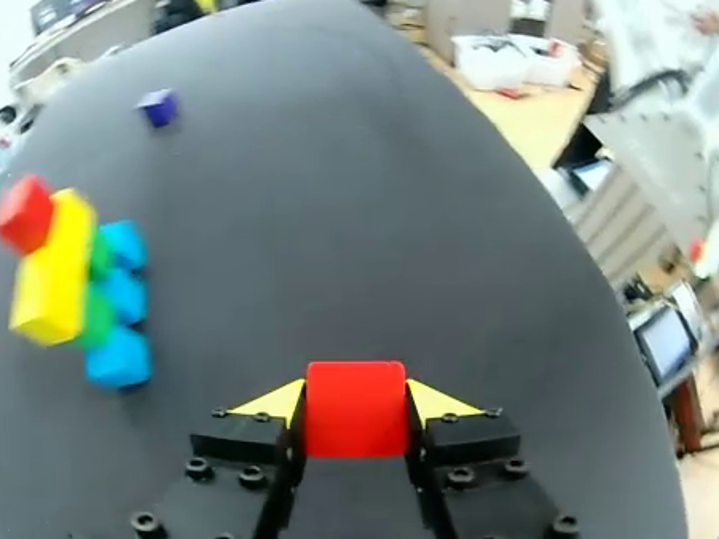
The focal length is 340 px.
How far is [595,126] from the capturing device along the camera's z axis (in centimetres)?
38.8

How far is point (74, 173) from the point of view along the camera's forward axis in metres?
0.286

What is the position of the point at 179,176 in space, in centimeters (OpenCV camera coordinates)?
(-16.5, -8.4, 26.7)

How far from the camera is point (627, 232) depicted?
1.373 feet

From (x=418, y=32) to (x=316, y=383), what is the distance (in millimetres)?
2533

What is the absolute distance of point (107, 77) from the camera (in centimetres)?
40.8

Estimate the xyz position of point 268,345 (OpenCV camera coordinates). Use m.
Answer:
(-0.055, 0.047, 0.197)

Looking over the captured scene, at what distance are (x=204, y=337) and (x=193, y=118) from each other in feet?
0.818

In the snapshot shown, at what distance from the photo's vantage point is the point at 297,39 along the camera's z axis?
39.1cm

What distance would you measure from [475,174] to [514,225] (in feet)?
0.183

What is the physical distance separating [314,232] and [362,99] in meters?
0.167

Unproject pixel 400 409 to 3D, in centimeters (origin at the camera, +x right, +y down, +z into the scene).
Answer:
(1.3, 4.3, 9.6)

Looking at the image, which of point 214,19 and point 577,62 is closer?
point 214,19

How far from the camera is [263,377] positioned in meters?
0.188

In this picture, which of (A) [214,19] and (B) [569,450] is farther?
(A) [214,19]

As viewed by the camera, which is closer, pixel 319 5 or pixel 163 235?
pixel 163 235

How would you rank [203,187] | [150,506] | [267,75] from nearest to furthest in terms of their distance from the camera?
1. [150,506]
2. [203,187]
3. [267,75]

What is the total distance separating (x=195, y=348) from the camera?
7.70 inches

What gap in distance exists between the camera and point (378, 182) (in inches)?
10.06

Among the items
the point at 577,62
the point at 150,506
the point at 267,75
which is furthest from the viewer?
the point at 577,62

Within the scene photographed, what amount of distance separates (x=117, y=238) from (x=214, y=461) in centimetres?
20.4

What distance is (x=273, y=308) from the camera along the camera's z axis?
0.208 metres

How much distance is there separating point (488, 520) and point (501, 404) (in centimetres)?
14.5
